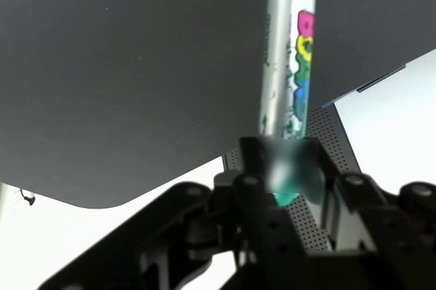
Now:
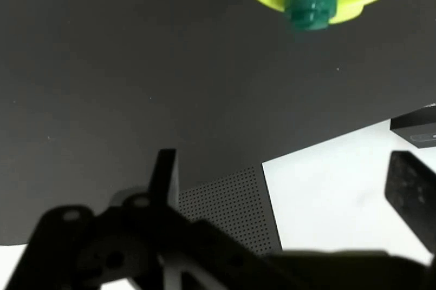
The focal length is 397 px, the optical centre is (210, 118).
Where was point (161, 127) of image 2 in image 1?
[253, 38]
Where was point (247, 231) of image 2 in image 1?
hidden
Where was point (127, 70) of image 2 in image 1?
out of view
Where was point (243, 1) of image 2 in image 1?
out of view
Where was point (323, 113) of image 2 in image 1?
[434, 5]
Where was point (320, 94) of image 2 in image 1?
out of view
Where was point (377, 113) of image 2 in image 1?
out of view
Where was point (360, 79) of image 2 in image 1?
out of view
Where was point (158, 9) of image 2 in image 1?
out of view
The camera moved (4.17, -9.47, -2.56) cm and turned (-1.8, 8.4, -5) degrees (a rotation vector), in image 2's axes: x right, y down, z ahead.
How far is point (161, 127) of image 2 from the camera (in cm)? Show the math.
Match in image 1: (253, 38)
Lens distortion: small
Corrected for the turn = (253, 38) rotated by (1.8, -8.4, 5) degrees = (202, 27)
Shift in y = 27 − 127 = -100 px
Pixels from centre = 27 − 118 = -91 px
Depth = (focal length × move down − pixels from centre × move ahead) ÷ shift = (397 × (-9.47) − (-91) × (-2.56)) ÷ (-100) = (-3759.59 − 232.96) ÷ (-100) = -3992.55 ÷ (-100) = 39.9 cm
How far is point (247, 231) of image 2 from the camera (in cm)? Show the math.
Match in image 1: hidden, so can't triangulate
Estimated depth ≈ 88.3 cm
